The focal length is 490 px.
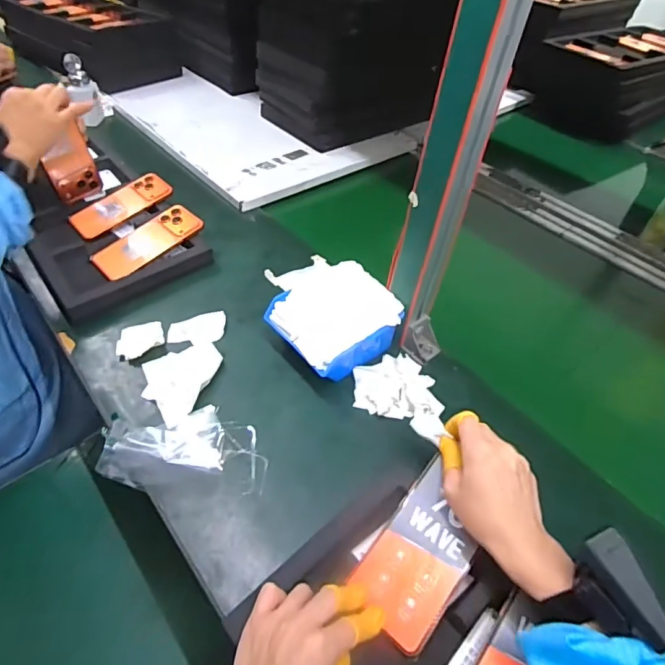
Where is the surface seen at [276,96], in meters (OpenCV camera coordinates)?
(-0.124, -0.507, 1.001)

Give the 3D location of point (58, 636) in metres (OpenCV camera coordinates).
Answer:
(-0.344, 0.376, 0.614)

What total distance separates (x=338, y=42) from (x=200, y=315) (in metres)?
0.57

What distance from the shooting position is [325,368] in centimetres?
57.1

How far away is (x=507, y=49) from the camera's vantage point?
16.07 inches

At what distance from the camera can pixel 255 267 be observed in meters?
0.74

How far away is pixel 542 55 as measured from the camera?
119.9 centimetres

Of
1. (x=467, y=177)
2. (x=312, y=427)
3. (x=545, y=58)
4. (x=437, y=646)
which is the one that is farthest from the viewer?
(x=545, y=58)

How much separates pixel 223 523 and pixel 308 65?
2.651ft

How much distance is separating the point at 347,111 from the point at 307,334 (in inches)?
21.99

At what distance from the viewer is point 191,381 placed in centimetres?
57.9

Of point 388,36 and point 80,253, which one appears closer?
point 80,253

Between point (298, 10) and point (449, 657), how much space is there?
3.176 feet

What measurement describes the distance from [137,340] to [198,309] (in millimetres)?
92

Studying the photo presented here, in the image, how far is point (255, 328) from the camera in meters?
0.66

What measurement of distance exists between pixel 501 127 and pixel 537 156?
0.12m

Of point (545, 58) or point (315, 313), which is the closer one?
point (315, 313)

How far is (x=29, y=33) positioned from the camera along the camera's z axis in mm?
1129

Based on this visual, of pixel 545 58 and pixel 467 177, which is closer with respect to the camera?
pixel 467 177

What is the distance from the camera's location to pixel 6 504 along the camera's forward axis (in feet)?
2.21

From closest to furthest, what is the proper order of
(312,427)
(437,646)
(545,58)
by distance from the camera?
(437,646)
(312,427)
(545,58)

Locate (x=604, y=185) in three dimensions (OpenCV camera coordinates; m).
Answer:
(0.669, -0.372, 1.237)

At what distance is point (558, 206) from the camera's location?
935 millimetres
